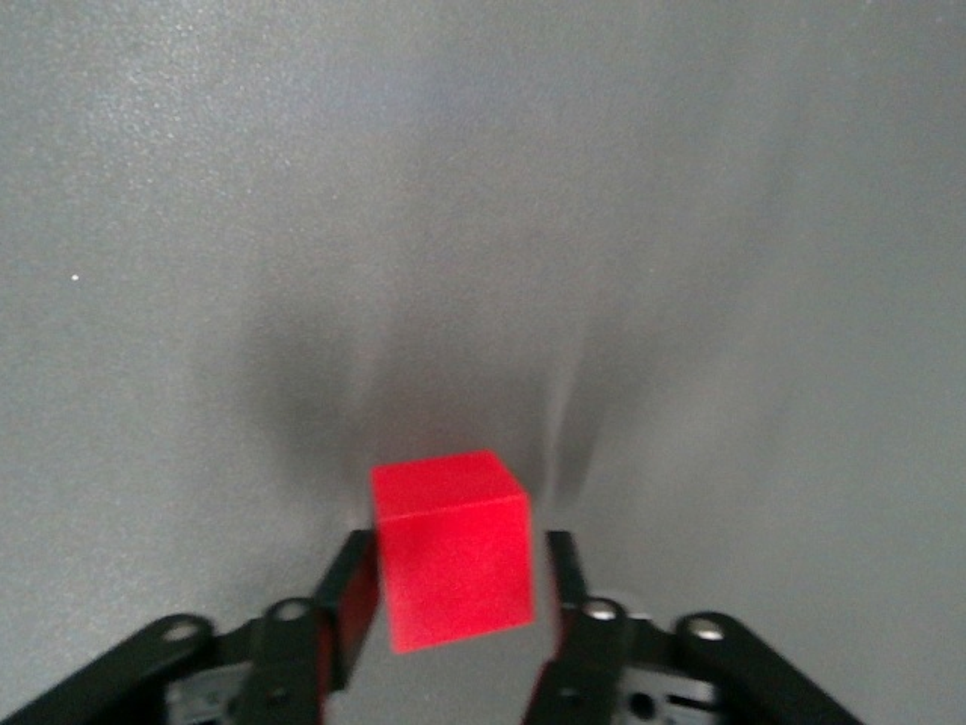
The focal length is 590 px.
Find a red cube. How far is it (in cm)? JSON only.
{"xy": [455, 512], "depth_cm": 13.4}
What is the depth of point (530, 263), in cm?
16.1
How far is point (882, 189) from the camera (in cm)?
18.5
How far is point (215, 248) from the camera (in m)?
0.142
